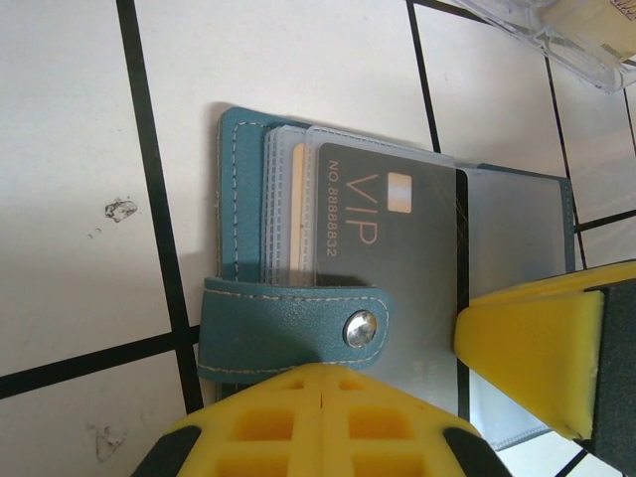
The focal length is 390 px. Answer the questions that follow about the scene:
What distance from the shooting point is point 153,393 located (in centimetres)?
8.4

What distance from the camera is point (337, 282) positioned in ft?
0.327

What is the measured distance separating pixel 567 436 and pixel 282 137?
9.6 cm

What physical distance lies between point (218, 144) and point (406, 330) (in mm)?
71

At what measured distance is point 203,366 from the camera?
8.1 centimetres

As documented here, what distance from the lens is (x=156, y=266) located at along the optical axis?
8.7 centimetres

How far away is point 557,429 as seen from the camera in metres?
0.089

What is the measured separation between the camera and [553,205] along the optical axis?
15.6 centimetres

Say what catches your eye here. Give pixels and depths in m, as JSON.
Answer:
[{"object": "grey VIP credit card", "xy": [388, 234], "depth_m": 0.109}, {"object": "snap strap", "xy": [288, 322], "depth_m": 0.086}]

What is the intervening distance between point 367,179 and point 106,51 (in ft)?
0.225

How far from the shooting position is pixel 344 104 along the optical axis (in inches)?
4.78

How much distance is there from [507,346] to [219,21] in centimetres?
11.2

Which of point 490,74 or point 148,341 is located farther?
point 490,74

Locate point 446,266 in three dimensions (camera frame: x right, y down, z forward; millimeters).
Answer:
(40, 8, 120)

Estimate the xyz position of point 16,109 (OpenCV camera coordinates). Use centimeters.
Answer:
(-5.8, -2.5, 7.6)

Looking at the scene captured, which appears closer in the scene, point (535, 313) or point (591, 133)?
point (535, 313)

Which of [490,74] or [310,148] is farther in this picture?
[490,74]

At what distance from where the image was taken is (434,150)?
143mm
